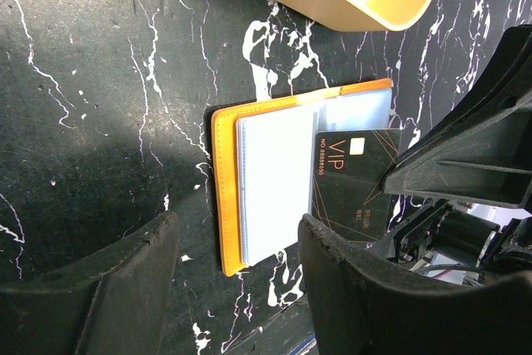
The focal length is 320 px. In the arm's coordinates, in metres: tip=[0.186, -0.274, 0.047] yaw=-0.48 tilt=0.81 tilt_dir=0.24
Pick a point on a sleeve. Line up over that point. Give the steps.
Sleeve: pixel (278, 185)
Going straight down, the gripper lands at: (198, 195)
Error right in the image: about 0.047 m
Error up in the image: about -0.001 m
Image right, in the arm's axes = (cos(yaw), sin(yaw)) = (cos(-0.48), sin(-0.48)) = (0.887, -0.462)
Image up, in the arm's axes = (-sin(yaw), cos(yaw)) = (0.462, 0.887)
Move = error right * image right + error up * image up = 0.047 * (0.887, -0.462) + (-0.001) * (0.462, 0.887) = (0.041, -0.023) m
Goal = tip + move = (0.186, -0.274) + (0.041, -0.023) = (0.227, -0.297) m
Length of the move = sqrt(0.041^2 + (-0.023)^2) = 0.047 m
Lined up to begin with (within 0.02 m)? 0.047 >= 0.02, so no
